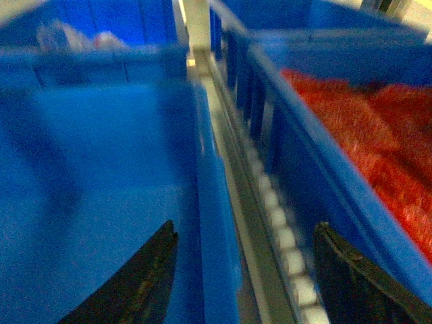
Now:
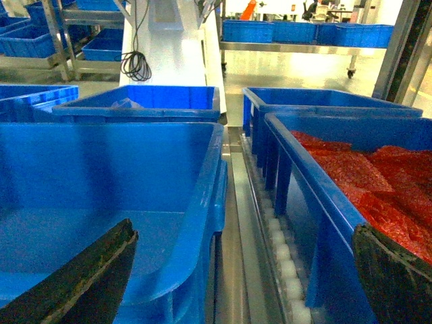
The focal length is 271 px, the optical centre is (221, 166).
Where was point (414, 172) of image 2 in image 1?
[416, 114]
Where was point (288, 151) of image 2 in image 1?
[292, 117]
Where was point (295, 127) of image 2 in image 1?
[285, 63]
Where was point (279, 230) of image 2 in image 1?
[271, 189]
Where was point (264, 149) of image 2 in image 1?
[246, 89]
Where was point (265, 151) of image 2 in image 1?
[247, 92]
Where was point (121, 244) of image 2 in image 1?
on the gripper
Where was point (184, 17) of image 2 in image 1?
out of view
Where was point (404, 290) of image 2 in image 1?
on the gripper
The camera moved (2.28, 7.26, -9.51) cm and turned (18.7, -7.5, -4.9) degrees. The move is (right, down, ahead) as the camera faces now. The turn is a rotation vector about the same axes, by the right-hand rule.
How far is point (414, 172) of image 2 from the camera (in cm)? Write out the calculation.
In image 1: (416, 114)
Lens distortion: small
Without the rotation = (416, 114) rotated by (-18.7, 7.5, 4.9) degrees = (476, 223)
Parallax in x = 476 − 414 = 62 px
Pixels from centre = 476 − 221 = 255 px
Depth = (focal length × move right − pixels from centre × move ahead) / parallax = (271 × 2.28 − 255 × (-9.51)) / 62 = (617.88 − (-2425.05)) / 62 = 3042.93 / 62 = 49.1 cm
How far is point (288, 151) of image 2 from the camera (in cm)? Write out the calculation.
In image 1: (292, 117)
Lens distortion: small
Without the rotation = (292, 117) rotated by (-18.7, 7.5, 4.9) degrees = (332, 214)
Parallax in y = 214 − 151 = 63 px
Pixels from centre = 214 − 166 = 48 px
Depth = (focal length × move down − pixels from centre × move ahead) / parallax = (271 × 7.26 − 48 × (-9.51)) / 63 = (1967.46 − (-456.48)) / 63 = 2423.94 / 63 = 38.5 cm
